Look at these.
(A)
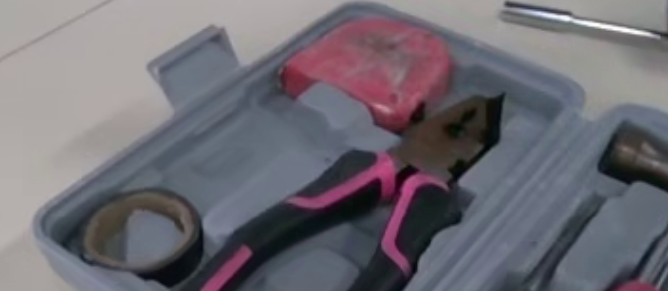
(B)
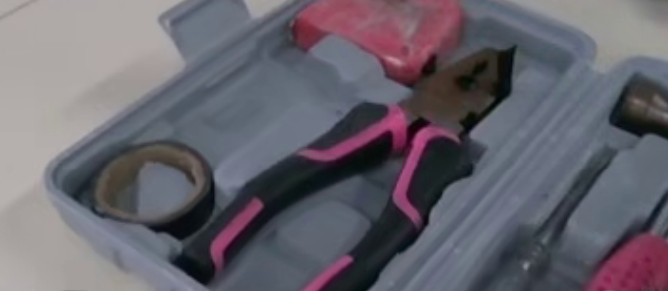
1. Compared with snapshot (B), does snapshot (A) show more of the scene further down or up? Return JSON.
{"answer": "up"}
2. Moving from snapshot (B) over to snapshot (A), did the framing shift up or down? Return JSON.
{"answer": "up"}
